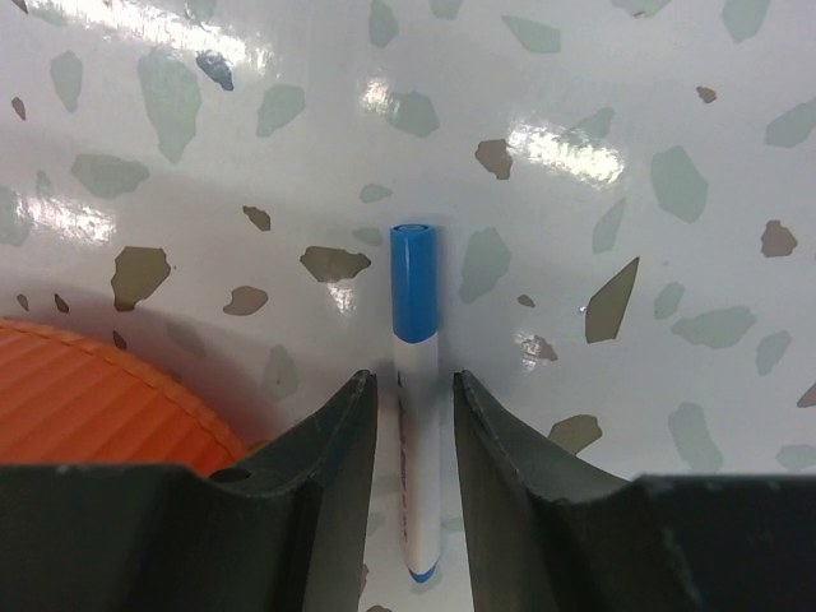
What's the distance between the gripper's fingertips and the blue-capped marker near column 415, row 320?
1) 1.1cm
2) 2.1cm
2
